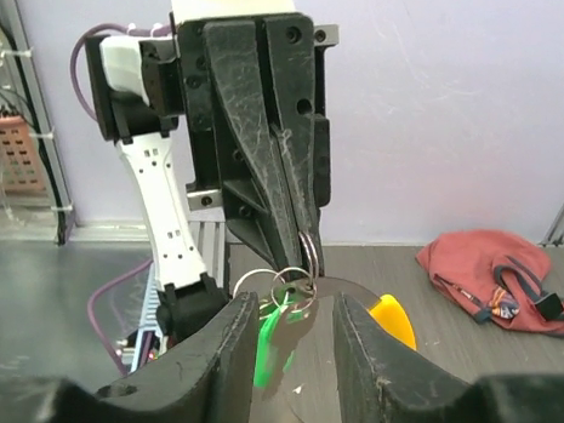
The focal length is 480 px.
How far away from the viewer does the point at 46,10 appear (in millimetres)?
698

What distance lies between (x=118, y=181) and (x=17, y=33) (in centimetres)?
27.0

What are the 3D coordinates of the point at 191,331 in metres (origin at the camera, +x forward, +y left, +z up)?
(0.602, 0.115, -0.153)

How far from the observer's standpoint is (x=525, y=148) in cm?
89.0

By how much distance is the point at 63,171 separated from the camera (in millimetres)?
846

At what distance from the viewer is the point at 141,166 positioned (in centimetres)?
58.7

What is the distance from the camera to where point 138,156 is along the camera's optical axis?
586 millimetres

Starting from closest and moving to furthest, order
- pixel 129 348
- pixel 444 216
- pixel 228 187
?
pixel 228 187, pixel 129 348, pixel 444 216

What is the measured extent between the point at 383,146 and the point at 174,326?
0.501m

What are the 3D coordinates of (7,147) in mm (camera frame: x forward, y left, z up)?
(869, 485, 113)

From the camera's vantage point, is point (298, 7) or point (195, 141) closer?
point (195, 141)

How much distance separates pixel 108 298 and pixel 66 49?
38.5 cm

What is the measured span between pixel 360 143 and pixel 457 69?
20.1cm

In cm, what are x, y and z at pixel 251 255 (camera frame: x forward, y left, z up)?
(88.6, 5.6, -8.2)

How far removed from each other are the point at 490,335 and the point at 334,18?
56.3 centimetres

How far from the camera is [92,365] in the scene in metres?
0.670

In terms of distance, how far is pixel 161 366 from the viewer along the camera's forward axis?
3.37 inches

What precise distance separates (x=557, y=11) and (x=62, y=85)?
779 mm

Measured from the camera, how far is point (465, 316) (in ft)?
2.590

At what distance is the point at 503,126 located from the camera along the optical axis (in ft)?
2.827

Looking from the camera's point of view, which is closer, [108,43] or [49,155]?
[108,43]

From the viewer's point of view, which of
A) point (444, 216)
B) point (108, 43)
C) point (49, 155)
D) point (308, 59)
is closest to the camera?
point (308, 59)

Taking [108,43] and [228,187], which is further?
[108,43]
